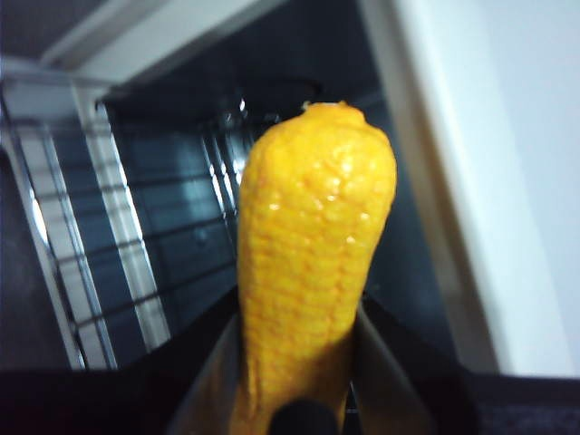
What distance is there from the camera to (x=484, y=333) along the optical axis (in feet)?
0.391

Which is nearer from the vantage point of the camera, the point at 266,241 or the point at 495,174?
the point at 266,241

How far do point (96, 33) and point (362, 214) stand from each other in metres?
0.150

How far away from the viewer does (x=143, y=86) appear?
0.613 ft

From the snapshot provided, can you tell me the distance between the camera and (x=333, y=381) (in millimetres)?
106

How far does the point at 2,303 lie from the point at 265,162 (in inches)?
6.65

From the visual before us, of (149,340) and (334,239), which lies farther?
(149,340)

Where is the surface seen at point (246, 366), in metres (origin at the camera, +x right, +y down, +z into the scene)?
(-0.013, 0.040, 0.108)

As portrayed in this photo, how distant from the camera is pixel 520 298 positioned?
0.419 feet

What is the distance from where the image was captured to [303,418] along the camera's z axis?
0.096 meters

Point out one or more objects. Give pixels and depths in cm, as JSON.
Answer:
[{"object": "corn", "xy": [313, 263], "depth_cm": 9.3}]

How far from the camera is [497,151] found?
134 mm

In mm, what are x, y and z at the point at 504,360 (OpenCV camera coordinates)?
(59, 41, 117)

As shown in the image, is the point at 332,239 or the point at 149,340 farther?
the point at 149,340

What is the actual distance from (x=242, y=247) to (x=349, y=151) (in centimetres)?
3.5

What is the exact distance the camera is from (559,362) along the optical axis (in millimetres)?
147

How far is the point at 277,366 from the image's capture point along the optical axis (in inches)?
4.02

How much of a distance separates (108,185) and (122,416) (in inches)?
7.09
